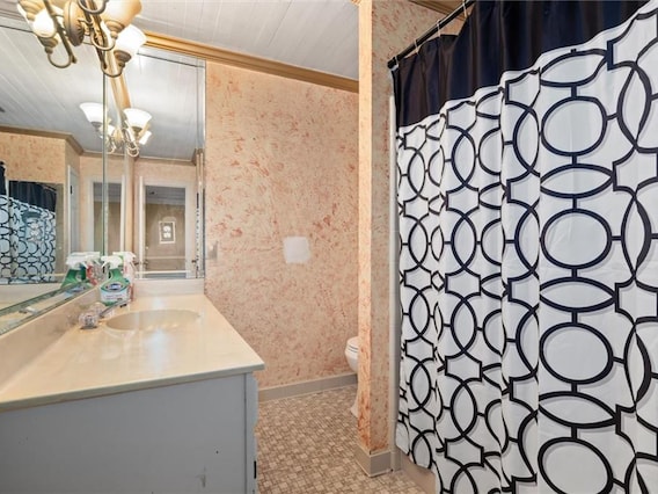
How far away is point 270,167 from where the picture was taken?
2402 mm

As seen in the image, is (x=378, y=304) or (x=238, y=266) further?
(x=238, y=266)

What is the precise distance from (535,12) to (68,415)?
1692mm

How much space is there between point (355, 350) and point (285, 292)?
0.65 meters

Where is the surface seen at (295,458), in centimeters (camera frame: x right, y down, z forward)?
(-17, 111, 174)

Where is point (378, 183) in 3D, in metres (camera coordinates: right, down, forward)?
(0.24, -0.31, 1.65)

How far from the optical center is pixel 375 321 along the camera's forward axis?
64.8 inches

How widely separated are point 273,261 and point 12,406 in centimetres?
173

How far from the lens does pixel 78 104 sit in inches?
55.3

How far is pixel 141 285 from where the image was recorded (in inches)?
82.6

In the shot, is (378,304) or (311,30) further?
(311,30)

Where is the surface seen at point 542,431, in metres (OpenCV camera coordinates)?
(0.60, 0.52, 0.95)

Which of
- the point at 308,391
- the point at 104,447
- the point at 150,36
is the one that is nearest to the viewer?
the point at 104,447

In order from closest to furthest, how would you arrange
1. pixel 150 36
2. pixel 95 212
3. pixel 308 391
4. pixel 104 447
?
pixel 104 447 → pixel 95 212 → pixel 150 36 → pixel 308 391

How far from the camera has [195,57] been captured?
218 cm

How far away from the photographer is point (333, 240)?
8.61 ft

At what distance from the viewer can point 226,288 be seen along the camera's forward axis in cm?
229

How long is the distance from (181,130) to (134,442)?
6.34 feet

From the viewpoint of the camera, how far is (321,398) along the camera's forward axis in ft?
8.01

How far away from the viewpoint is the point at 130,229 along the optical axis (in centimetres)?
210

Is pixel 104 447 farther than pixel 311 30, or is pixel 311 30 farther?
pixel 311 30

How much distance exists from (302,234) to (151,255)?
104 cm

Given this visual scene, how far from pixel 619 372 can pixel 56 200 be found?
1811 mm
